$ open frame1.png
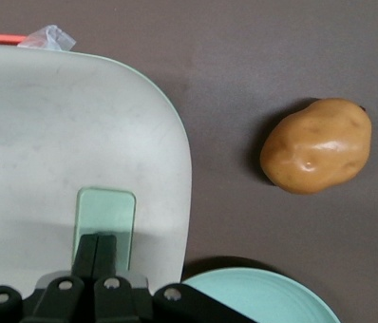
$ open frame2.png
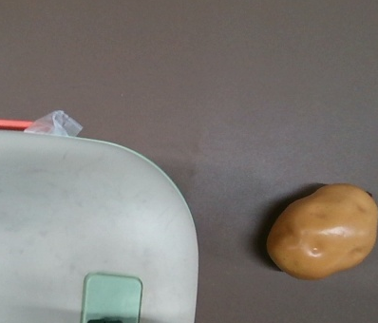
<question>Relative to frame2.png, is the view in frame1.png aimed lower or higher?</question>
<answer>lower</answer>
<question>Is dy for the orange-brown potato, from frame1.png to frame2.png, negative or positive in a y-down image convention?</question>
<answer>positive</answer>
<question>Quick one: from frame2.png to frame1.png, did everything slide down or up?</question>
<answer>up</answer>
